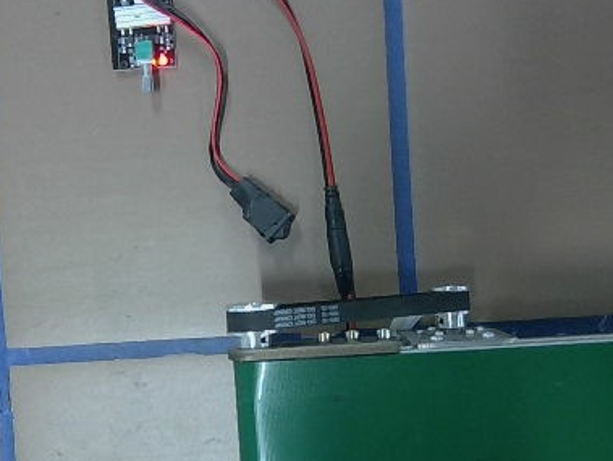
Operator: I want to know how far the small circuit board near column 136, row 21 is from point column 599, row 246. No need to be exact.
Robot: Close to 0.28m.
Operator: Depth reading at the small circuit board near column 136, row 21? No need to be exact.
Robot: The small circuit board near column 136, row 21 sits about 0.42m away.
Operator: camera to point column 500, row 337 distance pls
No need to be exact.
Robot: I'd estimate 0.36m.
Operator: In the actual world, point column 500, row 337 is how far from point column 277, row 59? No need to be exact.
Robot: Approximately 0.19m.
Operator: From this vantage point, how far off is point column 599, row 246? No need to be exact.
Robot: 0.42m from the camera.
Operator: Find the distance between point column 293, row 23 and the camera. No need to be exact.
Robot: Roughly 0.42m.
